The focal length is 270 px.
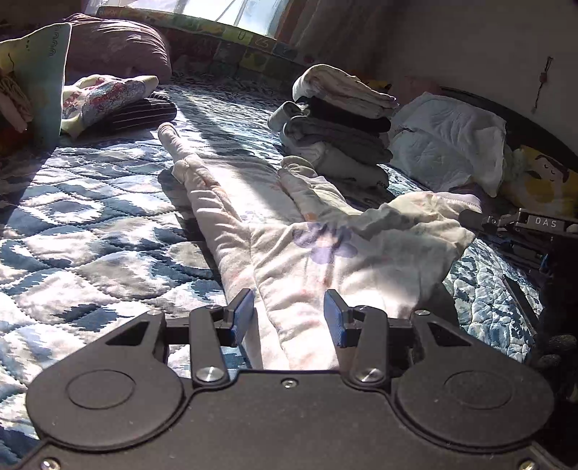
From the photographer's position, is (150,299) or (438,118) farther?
(438,118)

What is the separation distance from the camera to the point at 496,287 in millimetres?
386

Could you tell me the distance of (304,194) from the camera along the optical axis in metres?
0.325

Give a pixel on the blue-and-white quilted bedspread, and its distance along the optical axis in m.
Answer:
[90, 224], 0.182 m

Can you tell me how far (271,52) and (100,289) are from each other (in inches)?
71.84

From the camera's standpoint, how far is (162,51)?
36.70 inches

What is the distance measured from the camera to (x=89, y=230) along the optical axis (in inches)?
6.96

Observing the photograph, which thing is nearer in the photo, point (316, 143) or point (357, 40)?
point (316, 143)

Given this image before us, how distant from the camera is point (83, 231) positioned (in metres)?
0.172

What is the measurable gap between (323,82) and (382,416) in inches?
22.67

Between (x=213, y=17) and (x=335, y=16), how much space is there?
829 millimetres

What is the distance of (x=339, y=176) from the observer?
0.523 metres

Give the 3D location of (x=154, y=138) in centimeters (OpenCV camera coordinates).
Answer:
(-22.4, -15.5, 38.4)

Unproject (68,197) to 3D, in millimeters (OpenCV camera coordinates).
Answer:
(-215, -34, 194)

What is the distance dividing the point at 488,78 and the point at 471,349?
1.696 metres

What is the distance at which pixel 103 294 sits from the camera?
142 millimetres

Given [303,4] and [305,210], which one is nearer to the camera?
[305,210]

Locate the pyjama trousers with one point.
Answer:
(289, 231)

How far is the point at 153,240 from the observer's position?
20.1 cm
